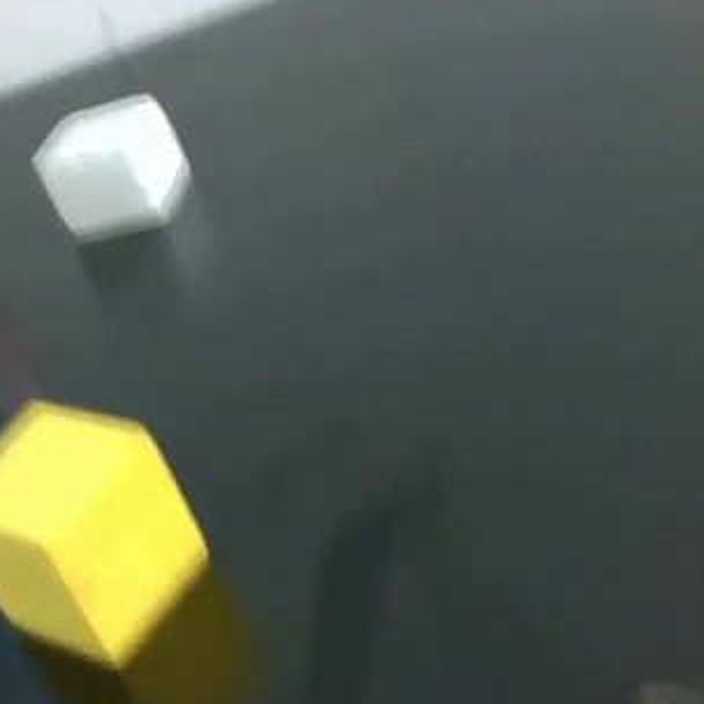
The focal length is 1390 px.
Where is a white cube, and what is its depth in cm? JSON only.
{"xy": [112, 165], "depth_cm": 40.2}
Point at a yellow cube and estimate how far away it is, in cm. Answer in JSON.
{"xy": [70, 519], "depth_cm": 25.6}
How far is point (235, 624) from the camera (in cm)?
26.8
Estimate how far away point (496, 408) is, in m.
0.284
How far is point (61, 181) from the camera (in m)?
0.416
